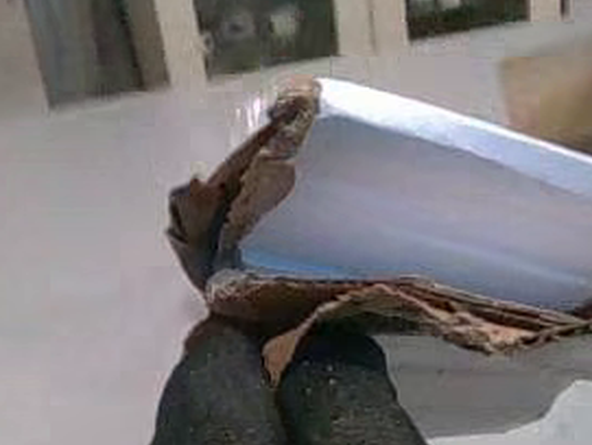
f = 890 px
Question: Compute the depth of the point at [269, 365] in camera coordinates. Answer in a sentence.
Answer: Looking through the camera, the point at [269, 365] is about 88 mm away.

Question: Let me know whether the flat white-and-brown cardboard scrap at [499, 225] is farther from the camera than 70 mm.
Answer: Yes.

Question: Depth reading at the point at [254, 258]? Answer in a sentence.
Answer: The distance between the lens and the point at [254, 258] is 107 mm.

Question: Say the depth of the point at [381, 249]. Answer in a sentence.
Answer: The estimated depth of the point at [381, 249] from the camera is 109 mm.

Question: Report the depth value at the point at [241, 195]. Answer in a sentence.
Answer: The distance between the camera and the point at [241, 195] comes out to 101 mm.

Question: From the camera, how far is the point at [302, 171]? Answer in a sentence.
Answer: The depth of the point at [302, 171] is 99 mm.

